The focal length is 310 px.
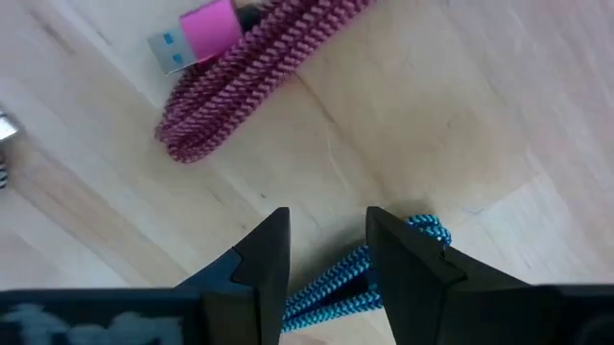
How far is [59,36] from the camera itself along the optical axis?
0.10 meters

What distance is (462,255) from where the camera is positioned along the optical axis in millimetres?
73

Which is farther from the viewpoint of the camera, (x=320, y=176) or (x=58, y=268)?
(x=58, y=268)

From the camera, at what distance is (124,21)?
0.10 metres

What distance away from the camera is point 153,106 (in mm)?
108

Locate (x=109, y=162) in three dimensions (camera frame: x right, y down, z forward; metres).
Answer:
(-0.074, -0.003, 0.117)

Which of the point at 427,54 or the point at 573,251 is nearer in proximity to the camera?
the point at 427,54

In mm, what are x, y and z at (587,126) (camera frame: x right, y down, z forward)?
(91, -14, 100)

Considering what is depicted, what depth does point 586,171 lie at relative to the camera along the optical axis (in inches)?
4.14

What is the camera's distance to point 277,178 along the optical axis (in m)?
0.12

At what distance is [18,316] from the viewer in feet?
0.12

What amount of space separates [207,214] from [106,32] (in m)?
0.07

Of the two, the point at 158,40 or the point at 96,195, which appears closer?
the point at 158,40

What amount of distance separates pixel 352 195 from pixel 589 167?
0.263 feet

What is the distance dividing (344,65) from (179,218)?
8.6 centimetres

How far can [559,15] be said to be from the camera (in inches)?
3.51

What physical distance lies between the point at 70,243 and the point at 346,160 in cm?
12.3
